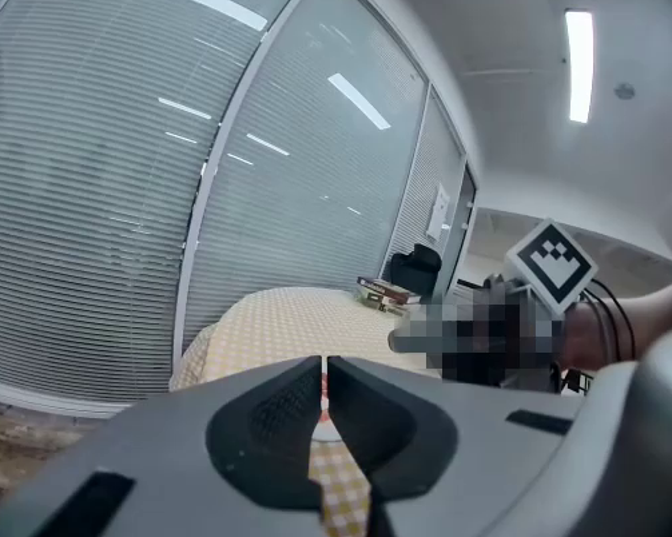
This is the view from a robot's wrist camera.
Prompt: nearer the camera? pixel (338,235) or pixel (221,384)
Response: That's pixel (221,384).

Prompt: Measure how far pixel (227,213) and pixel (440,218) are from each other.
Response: Close to 181.0 cm.

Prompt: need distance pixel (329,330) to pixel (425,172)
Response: Around 145.7 cm, point to point.

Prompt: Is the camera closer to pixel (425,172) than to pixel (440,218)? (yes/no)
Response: yes

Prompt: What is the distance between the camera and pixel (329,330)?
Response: It's about 49.3 cm away.

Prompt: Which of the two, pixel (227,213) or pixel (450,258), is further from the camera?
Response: Probably pixel (450,258).

